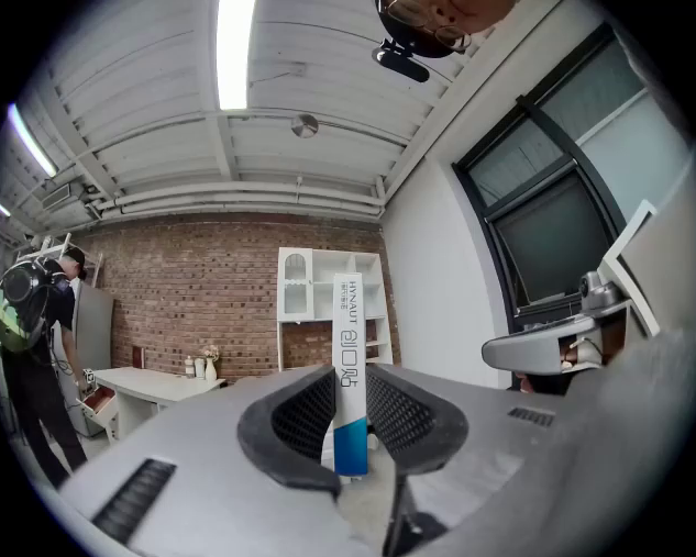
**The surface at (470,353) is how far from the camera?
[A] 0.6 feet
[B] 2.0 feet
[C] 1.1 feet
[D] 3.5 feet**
[D]

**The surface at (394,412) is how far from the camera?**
0.2 feet

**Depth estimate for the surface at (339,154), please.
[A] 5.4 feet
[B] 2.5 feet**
[A]

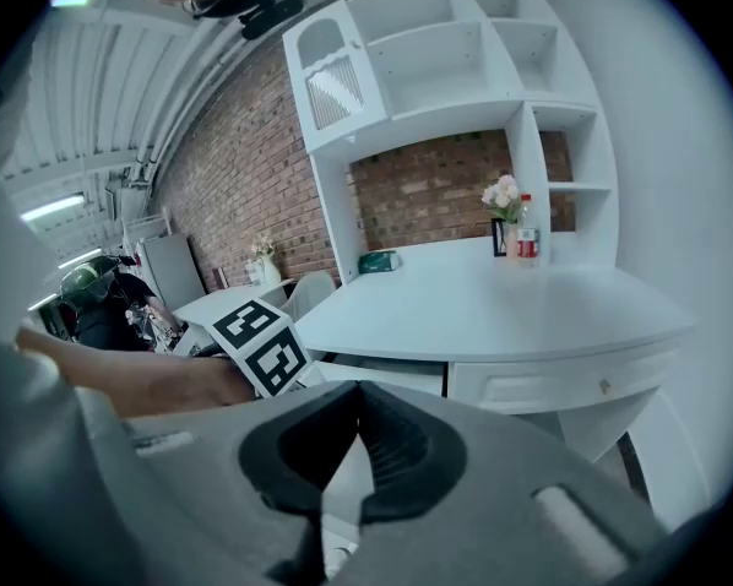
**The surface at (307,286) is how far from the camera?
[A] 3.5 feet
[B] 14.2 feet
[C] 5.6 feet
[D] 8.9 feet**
[A]

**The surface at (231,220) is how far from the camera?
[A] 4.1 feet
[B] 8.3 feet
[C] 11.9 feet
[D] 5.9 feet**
[A]

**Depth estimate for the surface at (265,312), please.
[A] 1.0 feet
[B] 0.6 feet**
[B]

